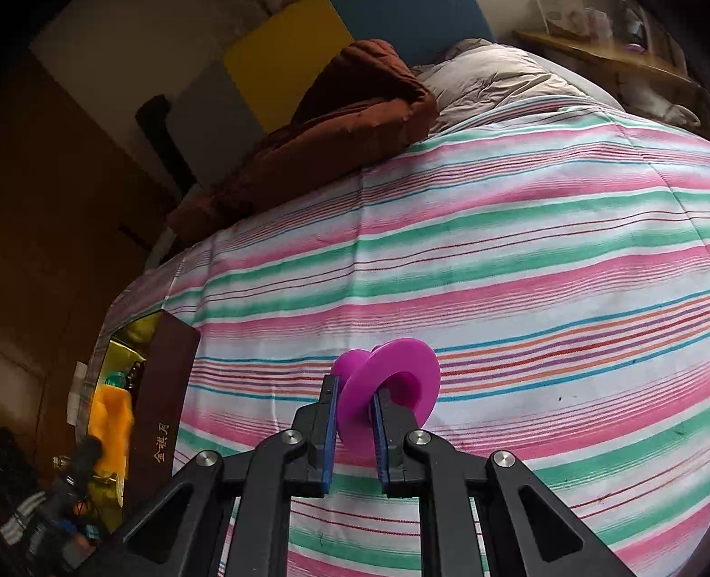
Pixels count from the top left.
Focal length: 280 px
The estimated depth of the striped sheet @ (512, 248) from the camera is 17.2 centimetres.
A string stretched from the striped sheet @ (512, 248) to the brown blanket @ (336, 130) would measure 21.1 centimetres.
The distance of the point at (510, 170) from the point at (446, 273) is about 12.9 centimetres.
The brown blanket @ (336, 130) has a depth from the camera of 26.3 centimetres.
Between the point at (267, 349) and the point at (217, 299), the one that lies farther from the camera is the point at (217, 299).
